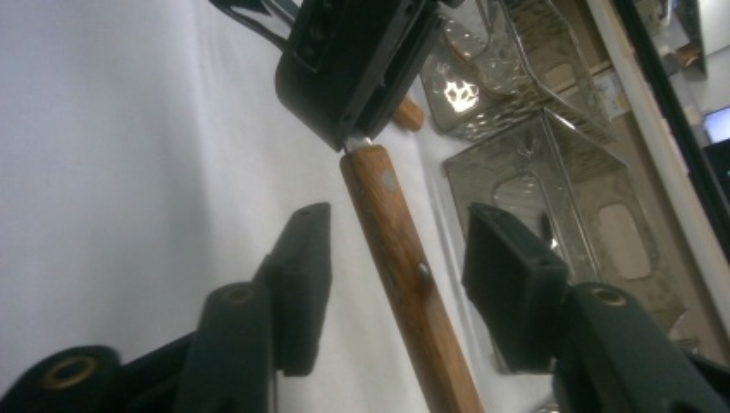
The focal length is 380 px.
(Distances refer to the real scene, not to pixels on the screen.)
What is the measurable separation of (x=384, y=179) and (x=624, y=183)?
41.1 cm

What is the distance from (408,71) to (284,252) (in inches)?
2.27

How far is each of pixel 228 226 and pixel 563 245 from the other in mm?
177

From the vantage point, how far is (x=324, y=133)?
94 millimetres

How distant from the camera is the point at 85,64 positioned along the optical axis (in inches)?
4.92

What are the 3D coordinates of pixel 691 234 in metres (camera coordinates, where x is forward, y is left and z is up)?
(1.198, -1.054, -0.092)

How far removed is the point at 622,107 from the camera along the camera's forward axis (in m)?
1.29

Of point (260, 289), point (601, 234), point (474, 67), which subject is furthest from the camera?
point (601, 234)

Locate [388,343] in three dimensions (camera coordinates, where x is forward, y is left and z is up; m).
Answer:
(0.180, -0.011, -0.066)

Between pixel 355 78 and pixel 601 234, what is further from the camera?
pixel 601 234

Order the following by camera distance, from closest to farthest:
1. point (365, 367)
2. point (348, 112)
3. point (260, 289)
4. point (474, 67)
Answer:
point (260, 289) → point (348, 112) → point (365, 367) → point (474, 67)

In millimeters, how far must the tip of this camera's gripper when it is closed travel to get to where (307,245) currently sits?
41

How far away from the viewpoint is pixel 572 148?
316 mm

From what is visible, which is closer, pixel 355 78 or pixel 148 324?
pixel 355 78

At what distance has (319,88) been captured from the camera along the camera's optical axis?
0.09m

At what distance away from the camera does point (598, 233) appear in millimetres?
420

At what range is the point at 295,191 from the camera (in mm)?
171

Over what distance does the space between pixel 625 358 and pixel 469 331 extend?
18.9 cm

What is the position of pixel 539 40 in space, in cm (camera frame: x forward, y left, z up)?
(46.0, -21.7, 20.6)

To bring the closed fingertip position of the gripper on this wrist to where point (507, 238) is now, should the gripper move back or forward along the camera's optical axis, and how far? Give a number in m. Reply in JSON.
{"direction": "back", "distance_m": 0.033}

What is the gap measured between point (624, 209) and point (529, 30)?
231mm

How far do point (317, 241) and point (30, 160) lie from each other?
92 mm

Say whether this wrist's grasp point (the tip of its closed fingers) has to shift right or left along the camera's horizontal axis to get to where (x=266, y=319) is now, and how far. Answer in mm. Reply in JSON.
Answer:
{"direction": "left", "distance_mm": 24}

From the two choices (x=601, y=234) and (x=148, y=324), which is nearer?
(x=148, y=324)

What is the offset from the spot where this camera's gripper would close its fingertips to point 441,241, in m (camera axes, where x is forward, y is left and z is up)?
(0.128, -0.041, -0.016)

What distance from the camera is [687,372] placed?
0.05 m

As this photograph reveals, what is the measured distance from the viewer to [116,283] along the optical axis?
0.364 feet
